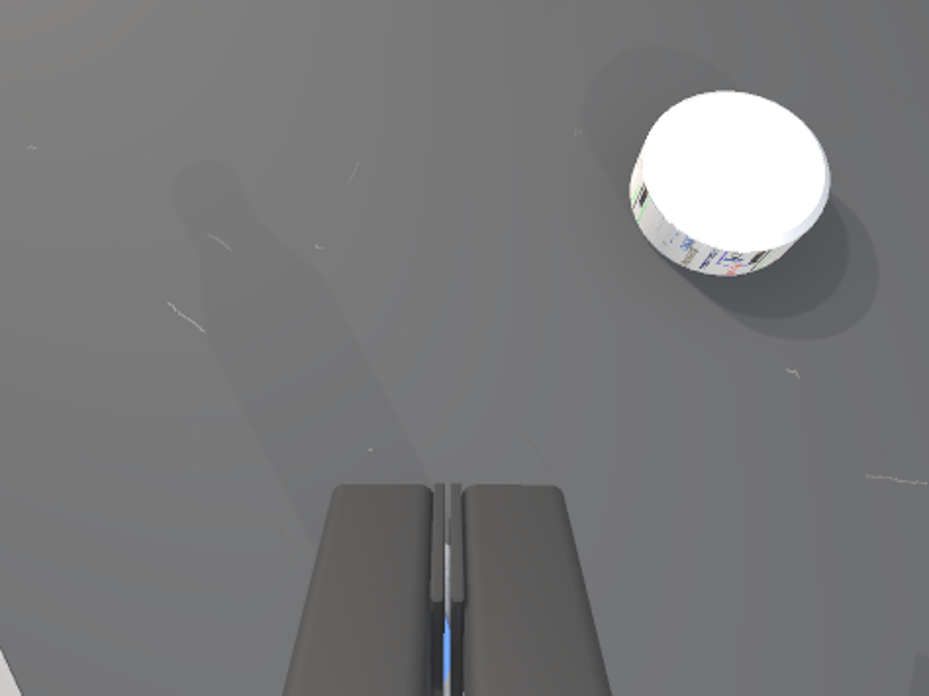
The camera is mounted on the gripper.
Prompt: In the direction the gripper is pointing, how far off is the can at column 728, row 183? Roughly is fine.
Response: 24 cm

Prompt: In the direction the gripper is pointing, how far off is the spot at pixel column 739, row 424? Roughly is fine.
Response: 20 cm

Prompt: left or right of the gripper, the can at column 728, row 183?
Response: right

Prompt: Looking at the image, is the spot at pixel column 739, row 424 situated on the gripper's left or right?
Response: right

